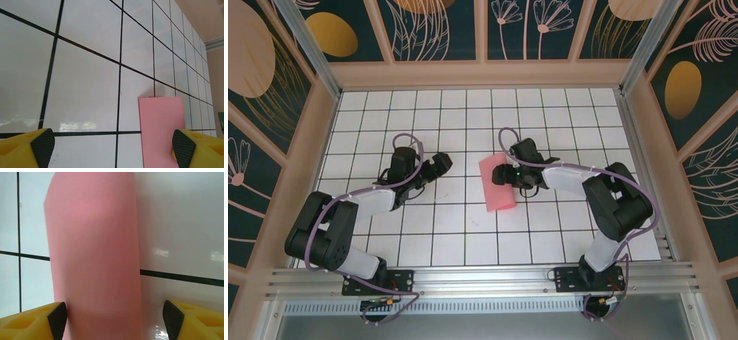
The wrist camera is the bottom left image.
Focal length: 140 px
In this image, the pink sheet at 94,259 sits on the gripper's left.
